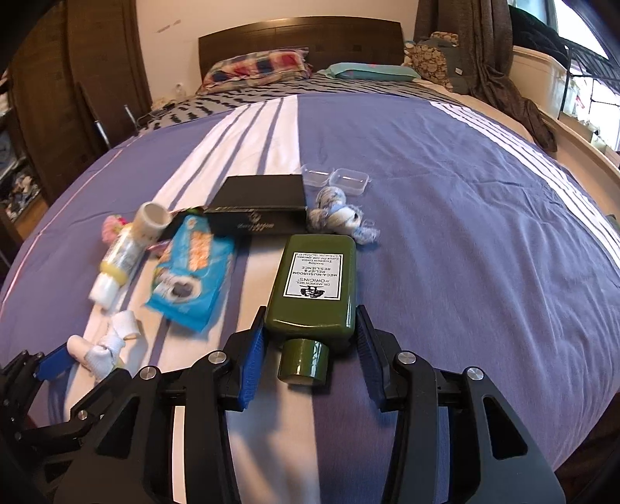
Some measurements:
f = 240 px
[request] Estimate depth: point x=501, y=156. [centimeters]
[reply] 32.0 cm
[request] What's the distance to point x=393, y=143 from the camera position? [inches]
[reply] 12.3 in
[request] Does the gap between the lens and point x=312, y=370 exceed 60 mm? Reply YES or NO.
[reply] YES
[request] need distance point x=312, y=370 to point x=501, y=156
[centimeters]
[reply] 49.8 cm
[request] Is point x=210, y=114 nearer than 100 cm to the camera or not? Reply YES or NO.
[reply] YES
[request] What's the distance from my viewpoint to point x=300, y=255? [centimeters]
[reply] 12.8 cm
